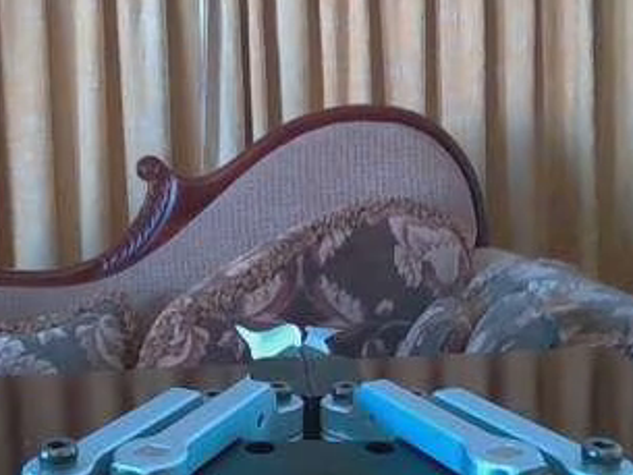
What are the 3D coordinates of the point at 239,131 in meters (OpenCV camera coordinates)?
(-0.236, -0.326, 2.467)

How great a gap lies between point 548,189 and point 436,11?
0.678 metres

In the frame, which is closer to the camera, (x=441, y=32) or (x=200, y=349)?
(x=200, y=349)

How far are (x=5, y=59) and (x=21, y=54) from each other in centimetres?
5.2

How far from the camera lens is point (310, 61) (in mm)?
2513

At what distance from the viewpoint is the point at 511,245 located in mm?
2654

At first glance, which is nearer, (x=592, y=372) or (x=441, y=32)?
(x=592, y=372)

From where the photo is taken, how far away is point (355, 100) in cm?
253.4

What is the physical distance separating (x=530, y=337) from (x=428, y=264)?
559 millimetres

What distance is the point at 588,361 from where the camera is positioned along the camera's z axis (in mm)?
807

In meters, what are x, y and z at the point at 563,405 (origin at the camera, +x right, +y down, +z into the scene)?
(0.203, 0.138, 0.696)

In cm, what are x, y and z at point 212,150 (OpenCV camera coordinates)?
(-31.6, -26.7, 245.1)

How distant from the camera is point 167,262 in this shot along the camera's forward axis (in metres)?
1.917

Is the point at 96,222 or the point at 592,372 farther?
the point at 96,222

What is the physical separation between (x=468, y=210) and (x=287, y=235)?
495 millimetres

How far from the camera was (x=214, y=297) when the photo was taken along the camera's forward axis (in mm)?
1713

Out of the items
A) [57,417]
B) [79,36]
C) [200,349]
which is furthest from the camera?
[79,36]

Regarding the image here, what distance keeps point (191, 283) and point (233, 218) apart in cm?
18.0

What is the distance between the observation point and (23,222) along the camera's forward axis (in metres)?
2.402

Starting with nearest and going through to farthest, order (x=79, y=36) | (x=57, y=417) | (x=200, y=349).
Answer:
(x=57, y=417) < (x=200, y=349) < (x=79, y=36)

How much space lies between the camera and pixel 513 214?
2.652 meters

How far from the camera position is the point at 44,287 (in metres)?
1.883

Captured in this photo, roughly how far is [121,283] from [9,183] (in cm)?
72.6
